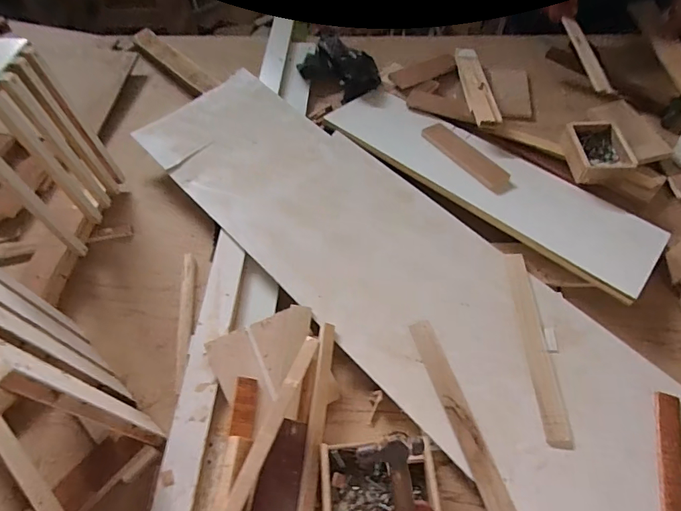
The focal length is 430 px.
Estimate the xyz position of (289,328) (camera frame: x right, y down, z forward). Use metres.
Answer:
(-0.079, 0.115, 0.671)

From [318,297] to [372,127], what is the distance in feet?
1.317

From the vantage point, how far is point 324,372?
0.628m

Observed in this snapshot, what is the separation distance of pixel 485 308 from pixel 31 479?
67.7cm

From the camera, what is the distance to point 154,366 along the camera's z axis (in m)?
0.684

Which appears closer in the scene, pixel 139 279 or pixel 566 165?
pixel 139 279

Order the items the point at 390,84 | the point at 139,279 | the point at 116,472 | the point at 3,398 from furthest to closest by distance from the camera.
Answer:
the point at 390,84 → the point at 139,279 → the point at 116,472 → the point at 3,398

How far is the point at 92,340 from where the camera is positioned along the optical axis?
0.696 m

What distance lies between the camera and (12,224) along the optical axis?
2.665ft

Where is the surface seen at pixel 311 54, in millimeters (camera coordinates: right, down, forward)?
(-70, -480, 1026)

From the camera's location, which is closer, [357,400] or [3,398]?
[3,398]

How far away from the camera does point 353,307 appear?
69.3 cm

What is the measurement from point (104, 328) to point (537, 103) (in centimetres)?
98.0

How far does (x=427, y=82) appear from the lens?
99.2 cm

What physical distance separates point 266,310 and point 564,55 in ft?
2.917

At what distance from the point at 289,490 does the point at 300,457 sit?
0.136 feet

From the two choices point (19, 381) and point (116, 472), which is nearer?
point (19, 381)

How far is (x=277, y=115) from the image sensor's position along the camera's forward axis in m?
0.904

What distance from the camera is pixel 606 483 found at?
0.566 meters

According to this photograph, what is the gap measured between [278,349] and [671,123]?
37.04 inches

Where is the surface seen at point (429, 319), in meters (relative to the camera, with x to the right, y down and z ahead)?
(0.141, 0.101, 0.677)

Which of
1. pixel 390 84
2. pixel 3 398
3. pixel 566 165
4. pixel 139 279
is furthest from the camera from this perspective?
pixel 390 84

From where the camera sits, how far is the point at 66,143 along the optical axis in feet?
2.321
